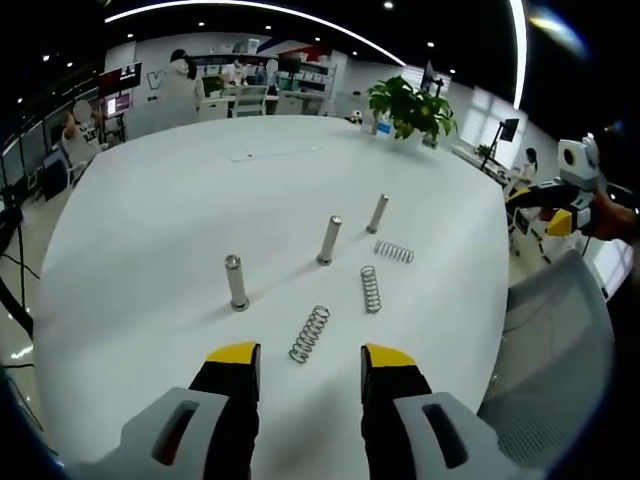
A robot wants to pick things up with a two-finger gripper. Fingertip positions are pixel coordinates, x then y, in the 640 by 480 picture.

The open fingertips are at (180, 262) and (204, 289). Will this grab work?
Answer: No

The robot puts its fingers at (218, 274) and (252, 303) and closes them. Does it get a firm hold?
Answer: Yes

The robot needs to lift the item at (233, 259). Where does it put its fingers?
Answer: [[226, 313], [245, 262]]

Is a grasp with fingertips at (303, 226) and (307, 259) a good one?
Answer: No

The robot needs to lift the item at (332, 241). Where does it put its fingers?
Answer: [[318, 237], [341, 248]]

